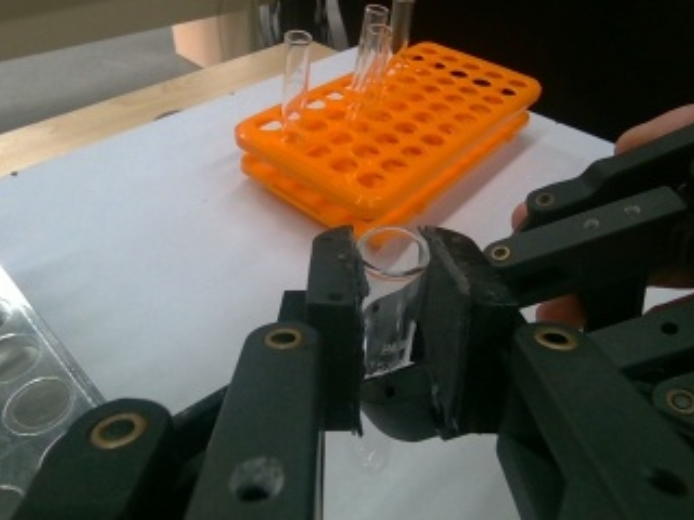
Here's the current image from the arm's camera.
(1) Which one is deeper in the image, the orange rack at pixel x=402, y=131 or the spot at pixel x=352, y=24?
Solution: the spot at pixel x=352, y=24
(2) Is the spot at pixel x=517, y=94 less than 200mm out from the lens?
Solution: no
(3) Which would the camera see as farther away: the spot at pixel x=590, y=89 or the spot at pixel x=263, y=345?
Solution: the spot at pixel x=590, y=89
